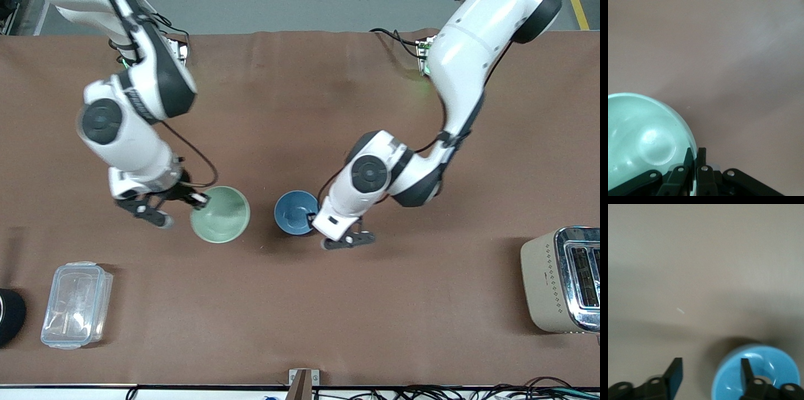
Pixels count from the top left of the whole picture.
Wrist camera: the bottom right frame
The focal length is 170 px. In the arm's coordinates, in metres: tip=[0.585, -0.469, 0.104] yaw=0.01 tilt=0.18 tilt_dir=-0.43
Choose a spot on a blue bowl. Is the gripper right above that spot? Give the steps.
Blue bowl: at (772, 366)
Going straight down, the gripper lands at: (704, 338)
Offset right in the picture ≈ 0.104 m
Offset up in the picture ≈ -0.045 m
Picture right, in the arm's axes = (cos(yaw), sin(yaw)) = (cos(0.01), sin(0.01)) = (1.000, 0.010)
Picture up, in the arm's axes = (-sin(yaw), cos(yaw)) = (-0.010, 1.000)
Move = offset right × picture right + offset up × picture up = 0.104 × (1.000, 0.010) + (-0.045) × (-0.010, 1.000) = (0.104, -0.044) m
New position = tip + move = (0.585, -0.469) + (0.104, -0.044) = (0.689, -0.513) m
Distance to move = √(0.104² + (-0.044)²) = 0.113 m
Lined up (within 0.02 m)? 0.113 ≥ 0.02, so no
